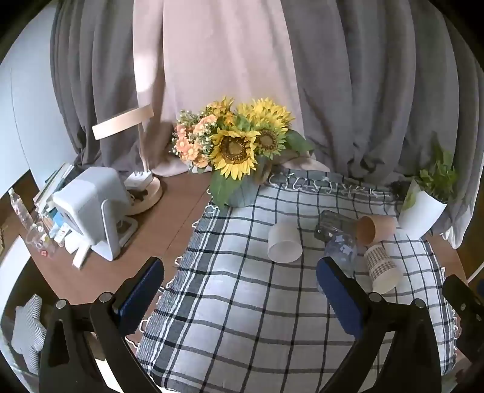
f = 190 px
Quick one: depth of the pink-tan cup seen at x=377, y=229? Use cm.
~33.3cm

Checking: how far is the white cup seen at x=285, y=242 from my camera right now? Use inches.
~12.9in

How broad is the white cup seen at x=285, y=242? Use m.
~0.062m

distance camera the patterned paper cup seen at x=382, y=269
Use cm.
~26.2cm

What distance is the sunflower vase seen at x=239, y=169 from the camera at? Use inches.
~13.2in

